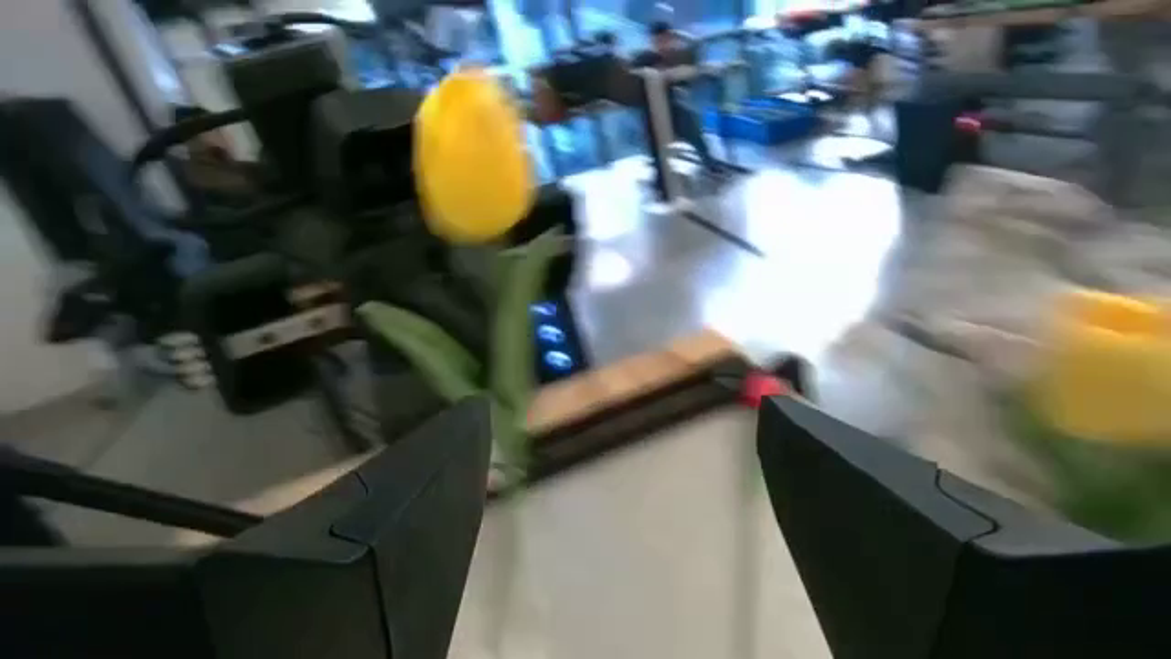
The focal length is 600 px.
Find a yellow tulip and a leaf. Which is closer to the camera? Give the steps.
Yellow tulip: at (472, 165), depth ≈ 16.1 cm
Leaf: at (432, 350), depth ≈ 22.7 cm
Compare the depths: 16.1 < 22.7
Closer: yellow tulip
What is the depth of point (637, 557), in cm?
53.8
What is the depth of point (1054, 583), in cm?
5.0
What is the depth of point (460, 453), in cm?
8.2
